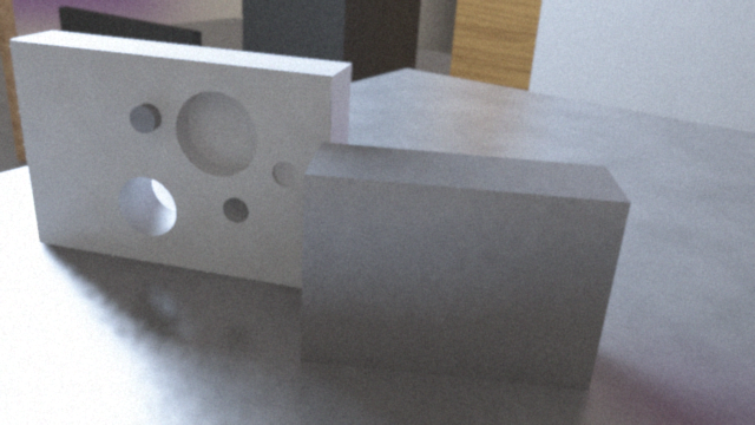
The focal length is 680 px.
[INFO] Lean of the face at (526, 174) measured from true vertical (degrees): 90
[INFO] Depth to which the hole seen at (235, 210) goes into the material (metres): 0.02
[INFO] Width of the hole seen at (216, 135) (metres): 0.05
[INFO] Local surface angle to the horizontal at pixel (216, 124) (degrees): 90
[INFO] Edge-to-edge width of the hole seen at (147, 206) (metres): 0.04
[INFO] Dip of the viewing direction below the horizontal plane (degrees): 23
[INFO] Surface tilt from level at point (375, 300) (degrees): 90
